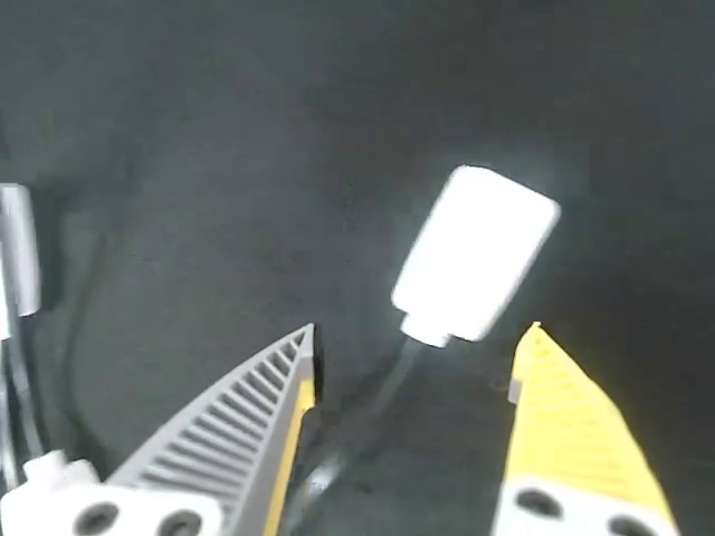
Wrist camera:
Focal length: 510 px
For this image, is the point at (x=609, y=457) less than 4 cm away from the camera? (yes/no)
No
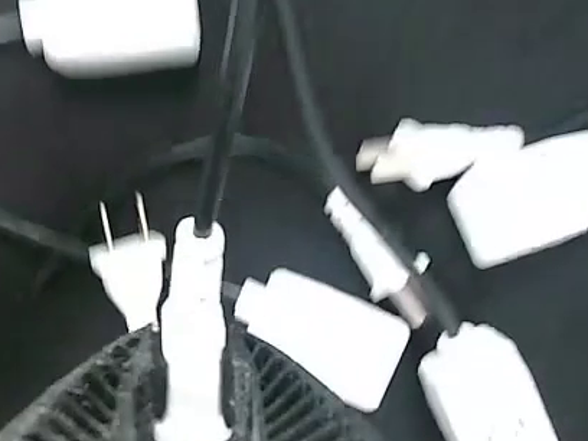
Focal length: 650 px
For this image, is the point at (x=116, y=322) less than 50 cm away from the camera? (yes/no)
Yes
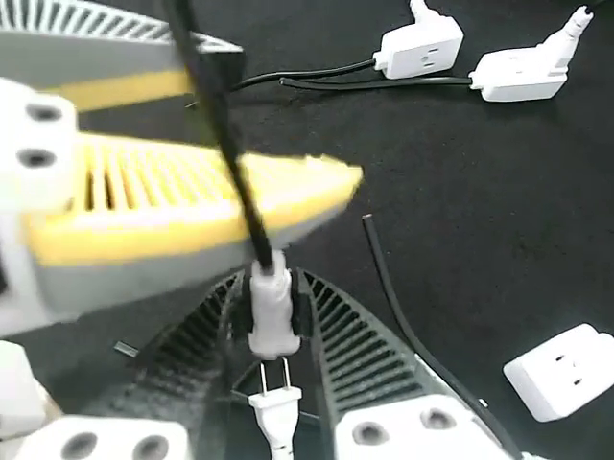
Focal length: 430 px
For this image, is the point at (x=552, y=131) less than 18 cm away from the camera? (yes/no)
No
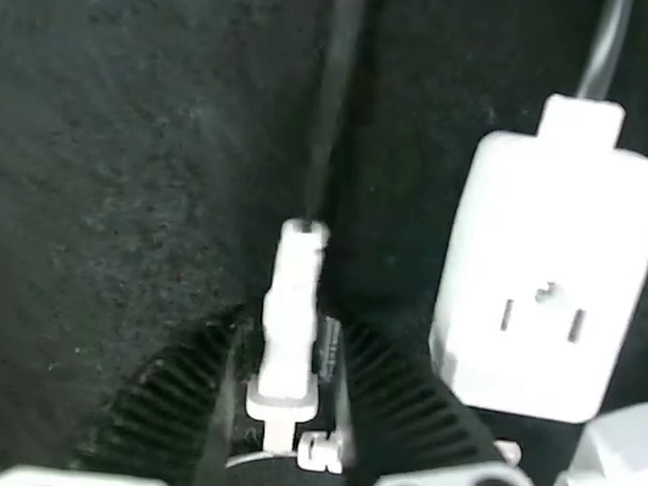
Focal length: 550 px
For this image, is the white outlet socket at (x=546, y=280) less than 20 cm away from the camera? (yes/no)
Yes
